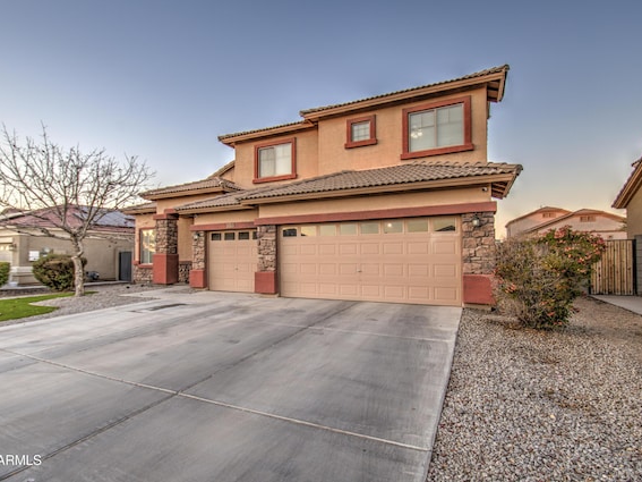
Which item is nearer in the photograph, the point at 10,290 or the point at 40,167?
the point at 40,167

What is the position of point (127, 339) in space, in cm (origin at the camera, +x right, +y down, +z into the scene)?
(-378, 192, 585)

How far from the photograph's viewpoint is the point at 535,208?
37875mm

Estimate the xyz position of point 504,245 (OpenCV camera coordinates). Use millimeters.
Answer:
(6537, 150, 10467)

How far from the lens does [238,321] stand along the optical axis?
23.8 feet

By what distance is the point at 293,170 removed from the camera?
14019 millimetres

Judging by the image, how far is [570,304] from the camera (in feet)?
19.9

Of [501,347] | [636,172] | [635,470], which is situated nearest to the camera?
[635,470]

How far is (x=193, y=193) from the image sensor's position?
15.1 metres

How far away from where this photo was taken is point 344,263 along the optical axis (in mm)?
10102

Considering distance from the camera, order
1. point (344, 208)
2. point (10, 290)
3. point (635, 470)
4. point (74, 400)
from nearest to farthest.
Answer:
point (635, 470), point (74, 400), point (344, 208), point (10, 290)

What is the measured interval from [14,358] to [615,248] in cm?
1786

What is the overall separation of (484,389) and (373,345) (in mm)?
2030

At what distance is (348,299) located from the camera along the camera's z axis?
9977mm

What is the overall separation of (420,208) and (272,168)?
27.2ft

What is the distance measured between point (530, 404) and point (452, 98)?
1045cm

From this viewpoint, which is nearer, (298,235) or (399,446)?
(399,446)

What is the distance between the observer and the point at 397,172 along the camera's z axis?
10.2 metres

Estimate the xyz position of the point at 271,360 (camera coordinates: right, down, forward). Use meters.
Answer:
(-0.77, 1.85, 4.65)

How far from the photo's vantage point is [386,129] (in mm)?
11748

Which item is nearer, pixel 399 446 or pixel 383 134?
pixel 399 446

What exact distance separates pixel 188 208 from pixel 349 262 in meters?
7.87

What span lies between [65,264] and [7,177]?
171 inches
